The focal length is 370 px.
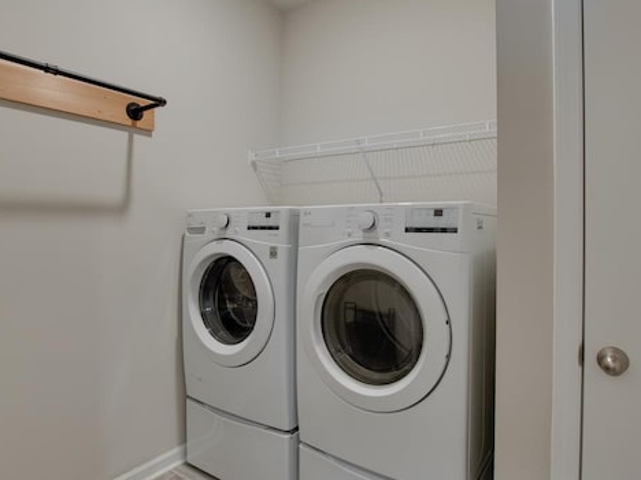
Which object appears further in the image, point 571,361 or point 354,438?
point 354,438

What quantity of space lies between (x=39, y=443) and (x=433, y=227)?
1657mm

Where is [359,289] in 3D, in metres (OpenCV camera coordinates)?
(0.15, 0.19, 1.38)

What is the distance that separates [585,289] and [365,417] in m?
0.80

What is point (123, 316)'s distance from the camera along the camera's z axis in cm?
166

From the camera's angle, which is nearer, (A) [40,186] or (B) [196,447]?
(A) [40,186]

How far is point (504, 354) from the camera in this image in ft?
3.23

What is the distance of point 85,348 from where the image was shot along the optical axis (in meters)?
1.55

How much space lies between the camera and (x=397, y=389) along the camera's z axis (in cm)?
119

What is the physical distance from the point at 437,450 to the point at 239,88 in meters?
2.09

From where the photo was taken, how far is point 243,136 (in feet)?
7.37

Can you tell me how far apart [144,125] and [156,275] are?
69 centimetres

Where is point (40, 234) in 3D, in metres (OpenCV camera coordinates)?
(-1.05, -0.02, 1.42)

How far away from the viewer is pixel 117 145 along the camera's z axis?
1.63m

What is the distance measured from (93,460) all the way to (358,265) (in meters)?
1.39

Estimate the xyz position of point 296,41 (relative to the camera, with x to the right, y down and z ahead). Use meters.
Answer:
(-0.16, -1.34, 2.47)

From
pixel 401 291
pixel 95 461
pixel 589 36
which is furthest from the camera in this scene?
pixel 95 461

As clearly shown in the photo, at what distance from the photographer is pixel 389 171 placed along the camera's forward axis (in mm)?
2105

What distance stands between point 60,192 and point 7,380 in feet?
2.33

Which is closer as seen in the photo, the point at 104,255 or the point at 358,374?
the point at 358,374

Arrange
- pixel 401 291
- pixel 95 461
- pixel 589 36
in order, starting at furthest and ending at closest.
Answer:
1. pixel 95 461
2. pixel 401 291
3. pixel 589 36

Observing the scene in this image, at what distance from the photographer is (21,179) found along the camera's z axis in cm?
137

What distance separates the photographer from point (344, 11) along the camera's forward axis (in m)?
2.24
